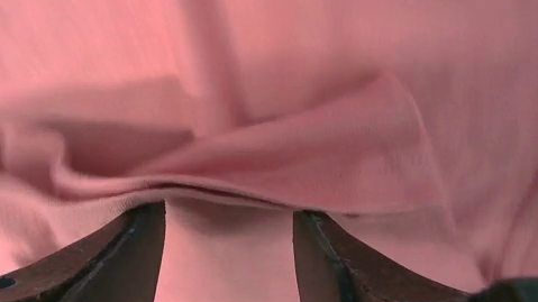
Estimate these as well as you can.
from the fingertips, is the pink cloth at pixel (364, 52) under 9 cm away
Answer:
yes
